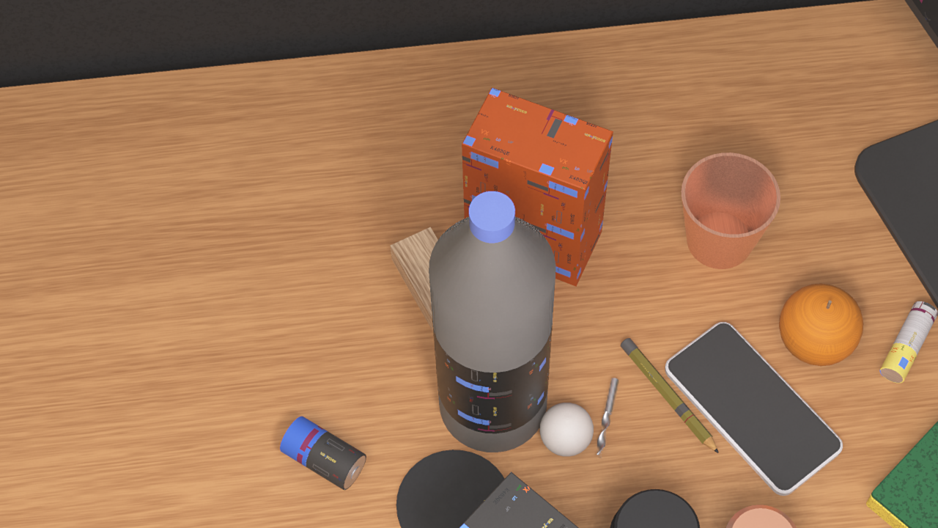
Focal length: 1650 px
Between the battery at pixel [909, 342] and the bottle at pixel [492, 325], the one closer to the camera is the bottle.
Given the box at pixel [541, 173] and the point at [331, 114], the farther one from the lens is the point at [331, 114].
The actual distance between the bottle at pixel [492, 325] and the battery at pixel [909, 342] is close to 0.41 meters.
Along the camera's viewing axis, the point at [165, 269] is 1.41 meters out.
In this image, the depth of the point at [792, 444] is roughly 1.31 meters.
